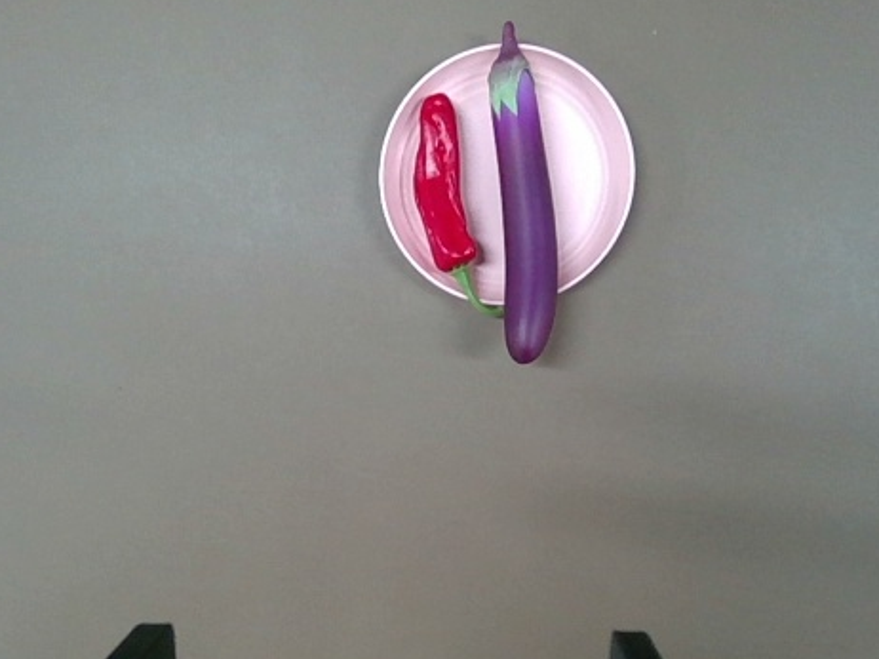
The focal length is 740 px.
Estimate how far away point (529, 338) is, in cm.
55.3
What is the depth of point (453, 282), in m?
0.604
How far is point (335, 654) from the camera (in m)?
0.674
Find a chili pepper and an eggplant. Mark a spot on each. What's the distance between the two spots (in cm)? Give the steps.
Chili pepper: at (444, 208), depth: about 57.2 cm
Eggplant: at (524, 195), depth: about 54.6 cm
Difference in the image plane: about 5.9 cm
Depth difference = 57.2 - 54.6 = 2.6 cm
Straight-line distance = sqrt(difference in the image plane^2 + depth difference^2) = sqrt(5.9^2 + 2.6^2) = 6.4 cm
